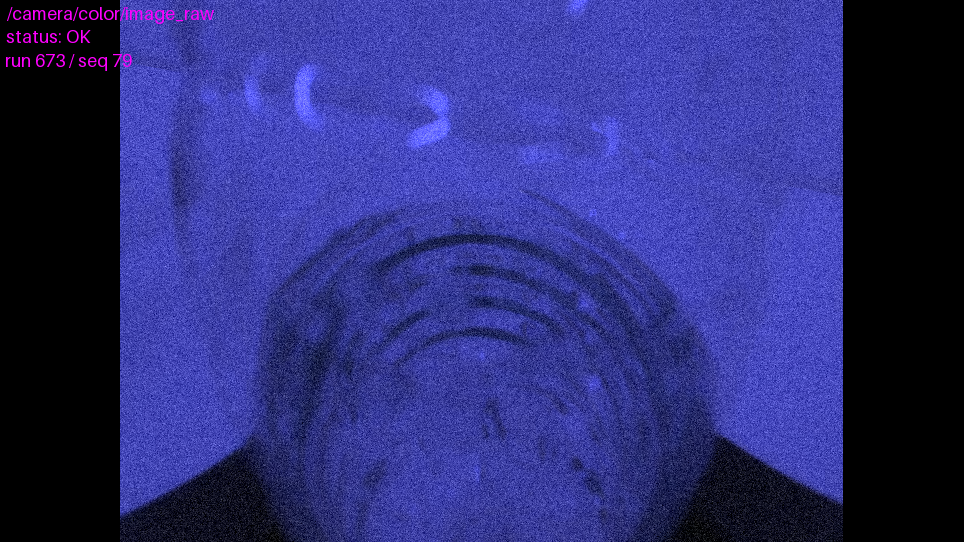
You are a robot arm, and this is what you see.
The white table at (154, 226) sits 15.5 inches from the camera.
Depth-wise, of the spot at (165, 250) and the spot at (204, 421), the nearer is the spot at (204, 421).
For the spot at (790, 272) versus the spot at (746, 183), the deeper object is the spot at (746, 183).
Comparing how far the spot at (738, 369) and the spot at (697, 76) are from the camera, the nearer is the spot at (738, 369).
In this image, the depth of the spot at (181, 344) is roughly 11.8 inches.
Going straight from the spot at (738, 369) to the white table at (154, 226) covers 15.2 inches.
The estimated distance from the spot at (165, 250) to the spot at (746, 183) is 16.5 inches.
